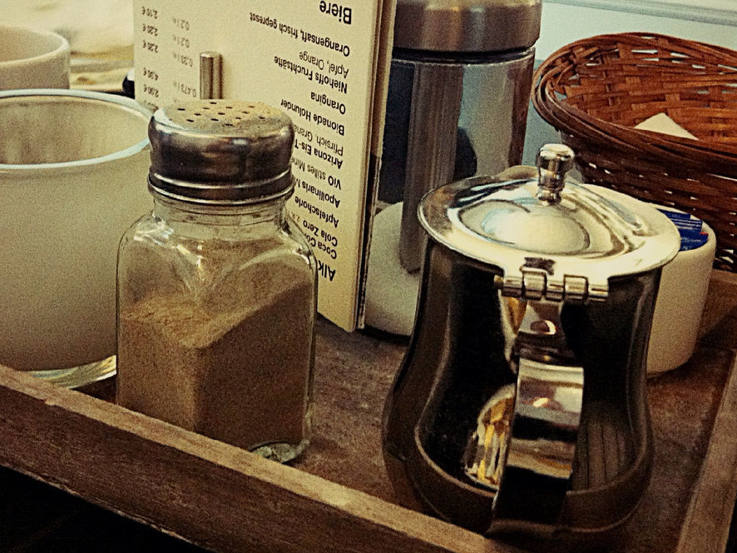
The span of the glass salt shaker near (219,281) from edge to edge is 5.5 centimeters.
The span of the shaker perforated metal cap near (220,151) from edge to edge is 3.7 centimeters.
Taking its longest dimension, the glass salt shaker near (219,281) measures about 9.6 centimeters.
The camera is separated from the glass salt shaker near (219,281) by 39.5 centimeters.
